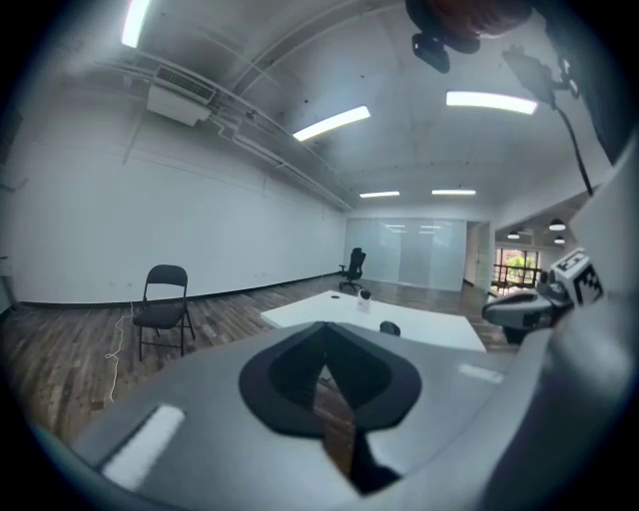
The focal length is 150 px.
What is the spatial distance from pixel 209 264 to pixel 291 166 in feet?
7.71

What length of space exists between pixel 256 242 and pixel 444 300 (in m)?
4.34

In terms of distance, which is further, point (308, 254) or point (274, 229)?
point (308, 254)

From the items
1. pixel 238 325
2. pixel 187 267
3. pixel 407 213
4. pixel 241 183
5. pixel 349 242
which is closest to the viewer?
pixel 238 325

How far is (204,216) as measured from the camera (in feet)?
6.65

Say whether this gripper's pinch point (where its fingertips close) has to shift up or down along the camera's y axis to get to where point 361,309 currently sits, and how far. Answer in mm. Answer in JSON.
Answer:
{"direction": "down", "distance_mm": 260}

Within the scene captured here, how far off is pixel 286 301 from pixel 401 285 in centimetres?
355.5

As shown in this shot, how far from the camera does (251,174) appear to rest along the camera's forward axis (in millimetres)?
2588

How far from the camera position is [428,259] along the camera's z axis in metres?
4.02

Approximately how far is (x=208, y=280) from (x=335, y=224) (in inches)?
165.63

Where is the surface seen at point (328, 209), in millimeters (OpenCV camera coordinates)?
(315, -1361, 4843)

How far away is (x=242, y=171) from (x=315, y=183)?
5.451ft

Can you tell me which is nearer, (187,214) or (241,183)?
(187,214)

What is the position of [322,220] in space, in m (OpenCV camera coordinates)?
(0.112, -0.949, 4.634)

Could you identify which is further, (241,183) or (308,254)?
(308,254)

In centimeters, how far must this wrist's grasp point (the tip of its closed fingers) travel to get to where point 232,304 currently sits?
261.7

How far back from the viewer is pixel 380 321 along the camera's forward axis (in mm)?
621

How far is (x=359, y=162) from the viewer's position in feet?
12.19

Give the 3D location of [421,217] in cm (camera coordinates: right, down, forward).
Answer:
(322.0, -105.2, 416.4)

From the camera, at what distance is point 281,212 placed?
333.4cm

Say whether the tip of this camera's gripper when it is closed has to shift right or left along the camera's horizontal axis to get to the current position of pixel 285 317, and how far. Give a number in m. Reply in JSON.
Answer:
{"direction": "left", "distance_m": 0.153}

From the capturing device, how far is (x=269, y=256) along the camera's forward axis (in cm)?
321.3

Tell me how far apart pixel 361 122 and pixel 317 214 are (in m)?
2.63

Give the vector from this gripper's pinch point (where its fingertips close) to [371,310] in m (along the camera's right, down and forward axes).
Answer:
(0.271, 0.269, 0.638)

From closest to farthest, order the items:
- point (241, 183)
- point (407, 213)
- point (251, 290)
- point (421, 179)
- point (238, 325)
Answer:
point (238, 325)
point (241, 183)
point (251, 290)
point (421, 179)
point (407, 213)

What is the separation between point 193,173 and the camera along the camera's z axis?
5.740 ft

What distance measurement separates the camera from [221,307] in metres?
1.96
